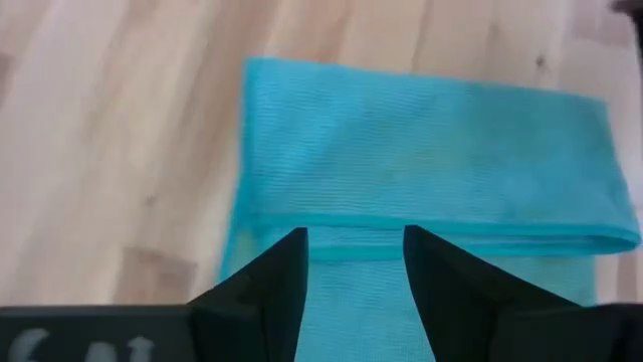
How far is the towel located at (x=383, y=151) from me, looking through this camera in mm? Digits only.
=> 180
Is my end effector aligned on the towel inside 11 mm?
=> No.
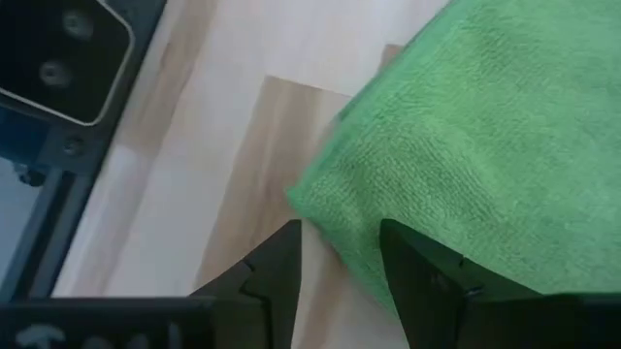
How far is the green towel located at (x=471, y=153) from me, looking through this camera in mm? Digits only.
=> 112
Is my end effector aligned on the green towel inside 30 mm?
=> No.
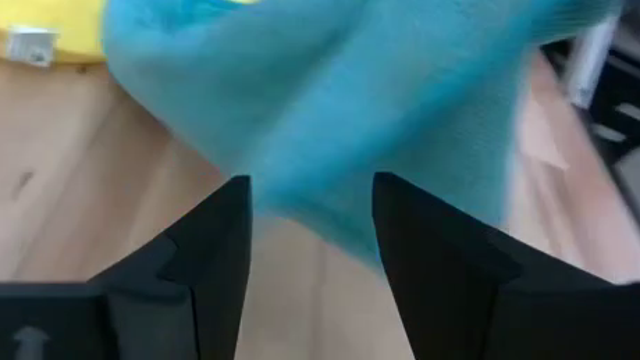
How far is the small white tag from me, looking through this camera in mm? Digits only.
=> 223
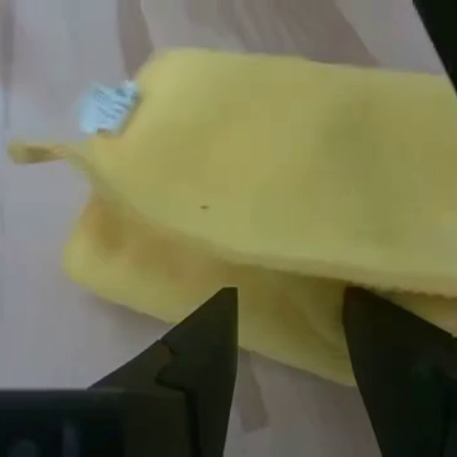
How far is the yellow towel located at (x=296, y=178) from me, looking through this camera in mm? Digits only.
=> 142
